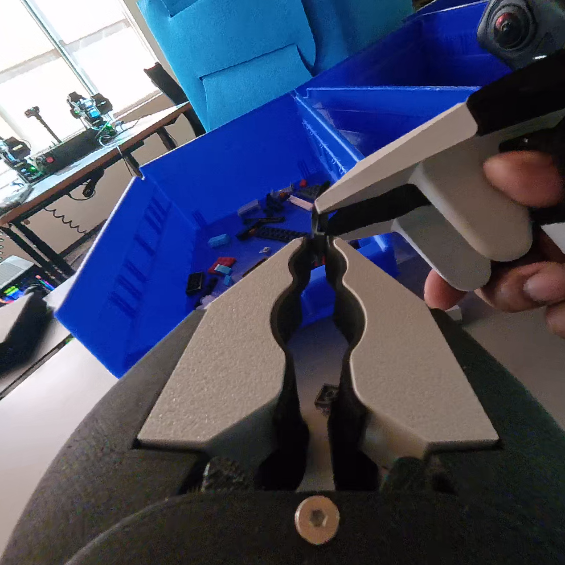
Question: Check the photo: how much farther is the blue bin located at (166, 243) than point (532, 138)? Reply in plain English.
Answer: Around 29.2 centimeters, I think.

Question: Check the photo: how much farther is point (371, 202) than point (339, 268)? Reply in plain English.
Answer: Around 4.2 centimeters, I think.

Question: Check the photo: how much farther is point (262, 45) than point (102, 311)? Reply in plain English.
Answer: Around 20.5 centimeters, I think.

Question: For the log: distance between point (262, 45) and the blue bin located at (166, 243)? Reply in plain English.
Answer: It's about 29.7 centimeters.

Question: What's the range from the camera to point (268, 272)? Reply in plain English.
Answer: 11.1 centimeters, roughly.

